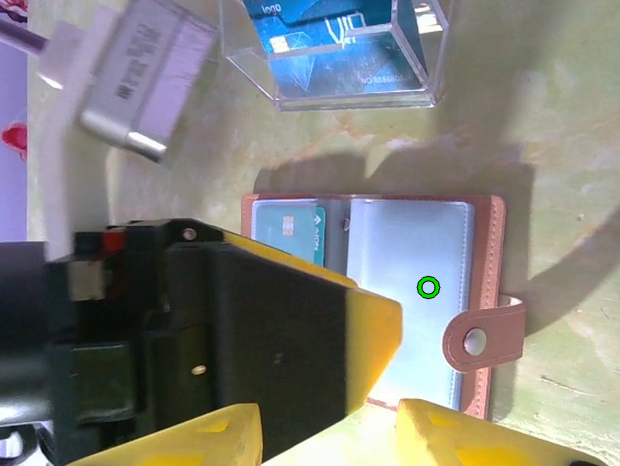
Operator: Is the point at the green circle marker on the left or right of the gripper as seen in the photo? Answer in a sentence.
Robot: With the gripper as reference, the point at the green circle marker sits to the right.
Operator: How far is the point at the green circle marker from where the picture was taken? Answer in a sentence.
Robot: From where the picture was taken, the point at the green circle marker is about 18.7 centimetres away.
